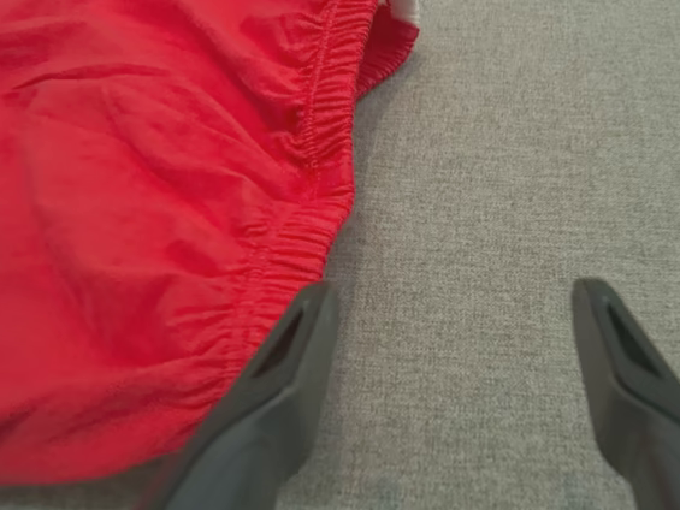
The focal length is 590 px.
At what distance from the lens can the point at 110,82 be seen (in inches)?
8.04

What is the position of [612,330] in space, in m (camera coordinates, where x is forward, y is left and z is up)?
(0.089, -0.043, -0.012)

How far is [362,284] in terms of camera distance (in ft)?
0.57

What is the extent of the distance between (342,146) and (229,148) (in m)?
0.04

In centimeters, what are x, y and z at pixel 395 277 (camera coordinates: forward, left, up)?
(17.4, -1.7, -0.7)

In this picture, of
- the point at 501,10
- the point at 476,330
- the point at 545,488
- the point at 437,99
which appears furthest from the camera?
the point at 501,10

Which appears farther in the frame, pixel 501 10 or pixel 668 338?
pixel 501 10

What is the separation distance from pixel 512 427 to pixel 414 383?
1.08 inches

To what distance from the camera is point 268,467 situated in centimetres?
8.1

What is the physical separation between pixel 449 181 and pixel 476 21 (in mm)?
100

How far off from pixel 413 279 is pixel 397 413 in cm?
4.0

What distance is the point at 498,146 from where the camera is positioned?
20.1 centimetres

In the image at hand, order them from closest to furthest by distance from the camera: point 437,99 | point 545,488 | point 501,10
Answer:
point 545,488 → point 437,99 → point 501,10

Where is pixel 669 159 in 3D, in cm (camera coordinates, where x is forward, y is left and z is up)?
(18.9, -11.3, 3.3)

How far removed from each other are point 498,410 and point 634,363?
7.0 centimetres

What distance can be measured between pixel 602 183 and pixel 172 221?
0.13m

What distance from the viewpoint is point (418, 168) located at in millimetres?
199

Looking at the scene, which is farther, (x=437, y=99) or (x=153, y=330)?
(x=437, y=99)

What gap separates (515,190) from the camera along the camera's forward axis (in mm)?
188

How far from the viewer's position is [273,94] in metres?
0.20

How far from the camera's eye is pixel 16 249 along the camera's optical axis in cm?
18.8

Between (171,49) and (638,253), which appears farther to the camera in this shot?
(171,49)

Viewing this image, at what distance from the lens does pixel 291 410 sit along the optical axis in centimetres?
8.7
